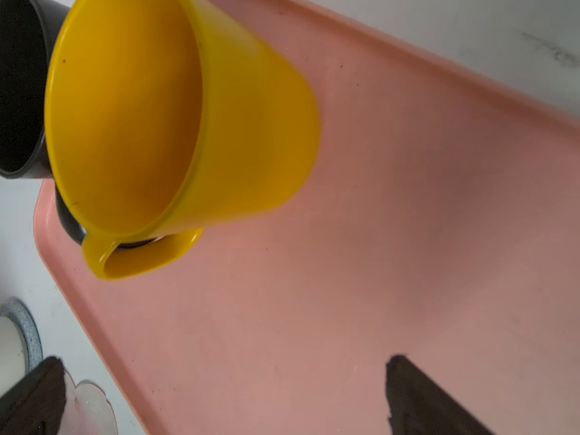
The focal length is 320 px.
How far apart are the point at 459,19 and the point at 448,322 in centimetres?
11.7

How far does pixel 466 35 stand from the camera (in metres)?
0.142

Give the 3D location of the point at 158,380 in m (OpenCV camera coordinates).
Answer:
(-0.097, 0.111, 0.232)

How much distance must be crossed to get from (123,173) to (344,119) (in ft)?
0.348

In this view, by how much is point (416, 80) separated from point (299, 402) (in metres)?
0.161

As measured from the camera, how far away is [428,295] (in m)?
0.157

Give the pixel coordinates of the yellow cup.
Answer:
[165,103]

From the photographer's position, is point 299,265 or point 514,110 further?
point 299,265

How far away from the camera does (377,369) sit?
0.554 feet

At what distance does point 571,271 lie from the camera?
0.454 feet

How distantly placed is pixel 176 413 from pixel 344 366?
0.132m

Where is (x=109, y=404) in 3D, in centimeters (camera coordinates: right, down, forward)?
(-15.4, 14.9, 26.3)

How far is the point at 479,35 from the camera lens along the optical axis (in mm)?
141

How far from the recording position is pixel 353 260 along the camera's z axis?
0.550 feet

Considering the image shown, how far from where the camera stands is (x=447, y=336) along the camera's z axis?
0.156m

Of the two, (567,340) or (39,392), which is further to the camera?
(567,340)

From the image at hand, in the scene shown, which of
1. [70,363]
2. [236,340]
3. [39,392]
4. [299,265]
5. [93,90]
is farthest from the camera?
[70,363]

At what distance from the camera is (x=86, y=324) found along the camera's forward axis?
0.250m
